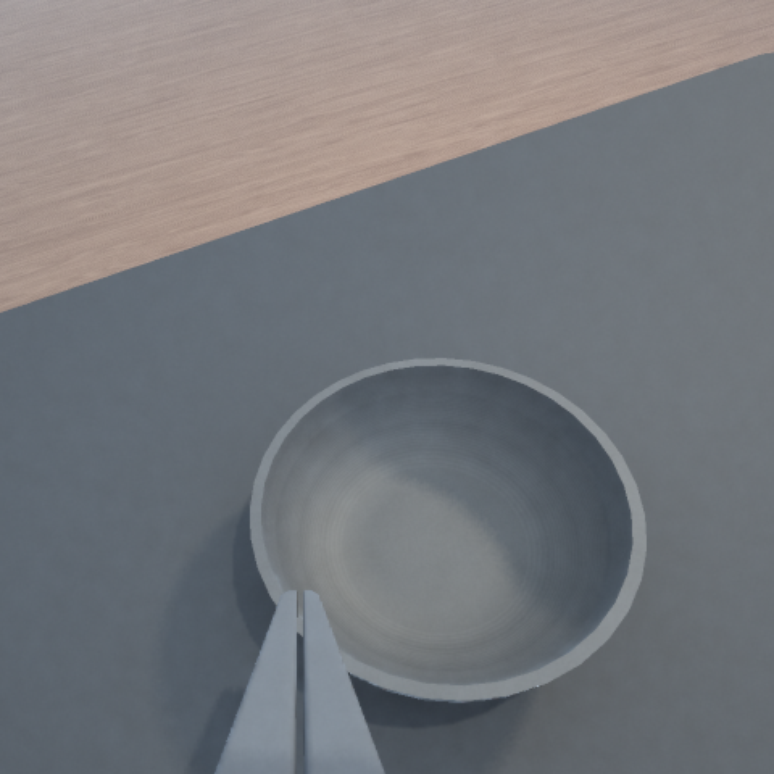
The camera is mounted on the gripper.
Q: How far does the hand need to go straight ahead to be even with pixel 726,365?
A: About 4.5 inches
Q: How far does the hand need to go straight ahead to be even with the bowl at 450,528?
A: About 2.7 inches
Q: How far does the hand need to go straight ahead to be even with pixel 279,336?
A: About 6.1 inches
Q: How far does the hand need to go straight ahead to be even with pixel 624,224?
A: About 7.3 inches
Q: What horizontal-and-vertical displacement aligns the gripper with pixel 726,365?
A: Right: 5.7 inches, then up: 0.2 inches
